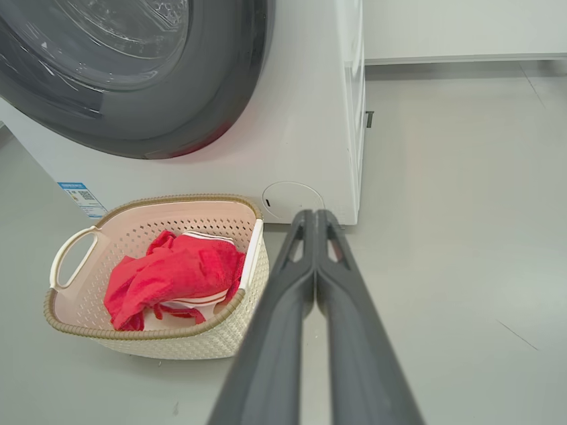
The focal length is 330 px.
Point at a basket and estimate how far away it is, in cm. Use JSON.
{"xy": [223, 216], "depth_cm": 52.7}
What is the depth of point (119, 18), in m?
0.42
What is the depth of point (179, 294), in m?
0.40
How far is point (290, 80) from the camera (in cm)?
39.5
